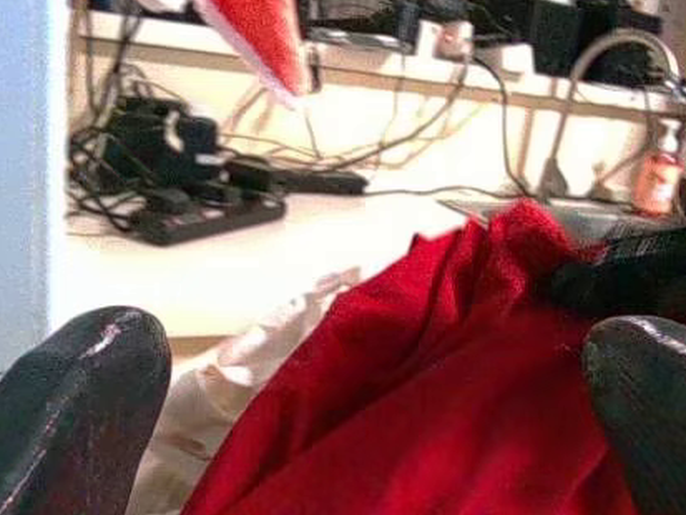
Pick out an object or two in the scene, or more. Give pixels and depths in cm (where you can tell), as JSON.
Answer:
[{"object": "black power strip", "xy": [205, 211], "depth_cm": 77.0}, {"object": "white bench", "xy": [281, 253]}]

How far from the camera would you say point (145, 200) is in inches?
29.08

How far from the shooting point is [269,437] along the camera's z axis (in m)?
0.255

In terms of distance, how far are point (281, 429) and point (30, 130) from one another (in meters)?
0.160

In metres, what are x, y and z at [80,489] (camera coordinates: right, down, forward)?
(-0.028, 0.024, 0.069)

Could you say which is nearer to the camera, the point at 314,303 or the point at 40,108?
the point at 40,108

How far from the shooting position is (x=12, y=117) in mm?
269

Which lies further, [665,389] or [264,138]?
[264,138]

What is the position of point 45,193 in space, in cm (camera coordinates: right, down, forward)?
(-12.8, -2.7, 28.6)

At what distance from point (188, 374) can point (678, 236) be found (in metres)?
0.233

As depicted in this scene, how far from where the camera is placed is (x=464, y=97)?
1.143m

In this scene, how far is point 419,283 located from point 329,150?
81.8 cm

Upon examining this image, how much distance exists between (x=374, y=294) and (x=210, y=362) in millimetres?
103

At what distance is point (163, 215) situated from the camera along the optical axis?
73.2cm

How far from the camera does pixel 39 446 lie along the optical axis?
0.063m

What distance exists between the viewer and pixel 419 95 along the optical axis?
1112 millimetres

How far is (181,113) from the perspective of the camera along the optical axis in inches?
35.15

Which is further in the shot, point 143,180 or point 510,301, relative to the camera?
point 143,180
